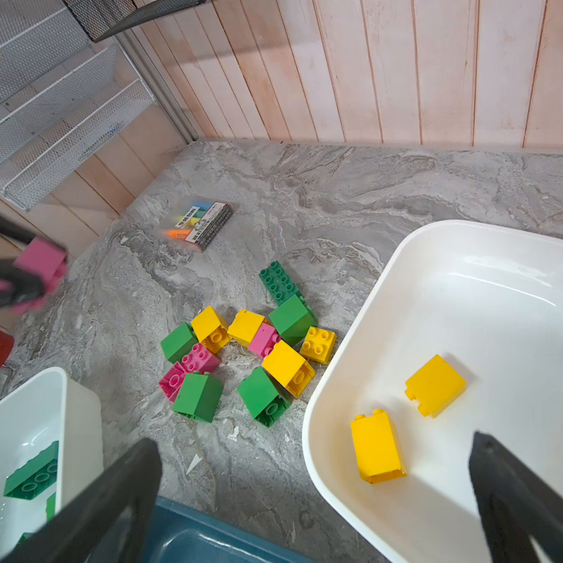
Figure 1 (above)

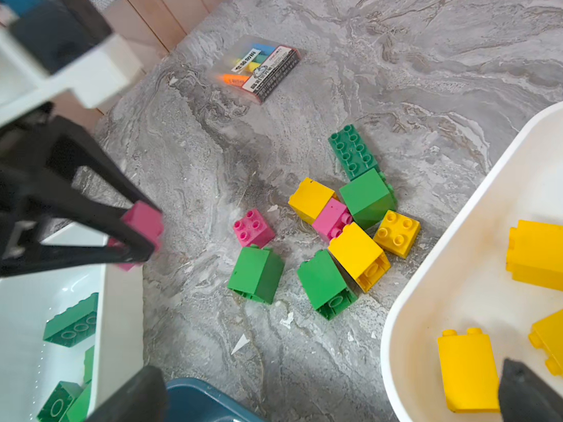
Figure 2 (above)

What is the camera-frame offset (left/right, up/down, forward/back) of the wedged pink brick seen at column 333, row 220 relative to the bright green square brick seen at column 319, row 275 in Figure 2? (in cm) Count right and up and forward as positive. (1.2, 4.1, 2.3)
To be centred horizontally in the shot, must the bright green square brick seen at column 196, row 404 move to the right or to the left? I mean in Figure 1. right
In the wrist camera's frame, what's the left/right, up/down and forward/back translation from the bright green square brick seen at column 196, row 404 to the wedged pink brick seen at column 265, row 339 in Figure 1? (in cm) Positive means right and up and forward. (6.9, 6.0, 1.5)
